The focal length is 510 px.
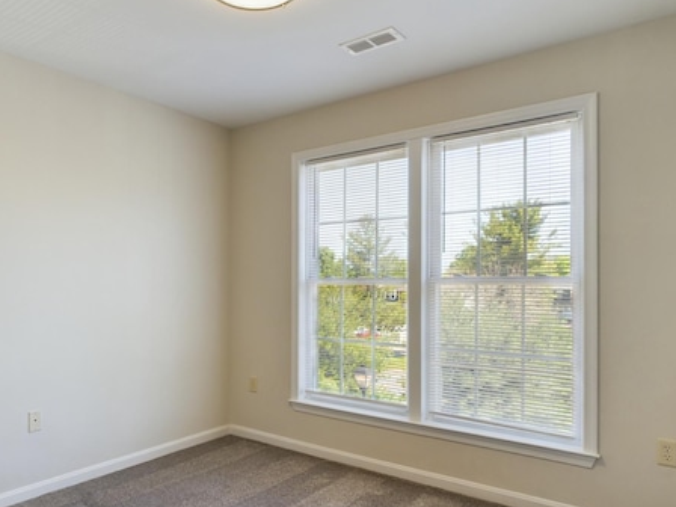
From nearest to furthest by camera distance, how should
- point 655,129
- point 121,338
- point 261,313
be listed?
point 655,129 < point 121,338 < point 261,313

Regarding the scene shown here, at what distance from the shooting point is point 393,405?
3357mm

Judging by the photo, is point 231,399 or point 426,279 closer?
point 426,279

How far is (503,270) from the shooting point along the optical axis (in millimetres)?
3018

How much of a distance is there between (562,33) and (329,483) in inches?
110

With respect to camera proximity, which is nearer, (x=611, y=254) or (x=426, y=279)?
(x=611, y=254)

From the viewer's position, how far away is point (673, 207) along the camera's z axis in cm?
258

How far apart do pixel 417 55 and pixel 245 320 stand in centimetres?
229

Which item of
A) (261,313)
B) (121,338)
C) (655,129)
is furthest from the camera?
(261,313)

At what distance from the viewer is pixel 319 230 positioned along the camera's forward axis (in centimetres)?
377

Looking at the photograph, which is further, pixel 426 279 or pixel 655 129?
pixel 426 279

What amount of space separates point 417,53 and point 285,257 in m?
1.66

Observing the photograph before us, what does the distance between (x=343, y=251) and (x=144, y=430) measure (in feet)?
6.15

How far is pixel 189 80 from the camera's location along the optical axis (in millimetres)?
3164

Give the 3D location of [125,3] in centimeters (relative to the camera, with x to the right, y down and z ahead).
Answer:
(-97, -114, 228)

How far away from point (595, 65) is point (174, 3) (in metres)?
2.10

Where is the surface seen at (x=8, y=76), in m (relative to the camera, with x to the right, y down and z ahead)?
(-1.83, -0.98, 2.68)

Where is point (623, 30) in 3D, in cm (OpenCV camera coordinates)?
(138, -108, 273)

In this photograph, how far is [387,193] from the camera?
3.45m

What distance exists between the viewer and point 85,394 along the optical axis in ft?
9.79

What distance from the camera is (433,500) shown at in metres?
2.89

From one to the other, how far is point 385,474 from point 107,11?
3044mm

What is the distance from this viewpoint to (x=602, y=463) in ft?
8.70
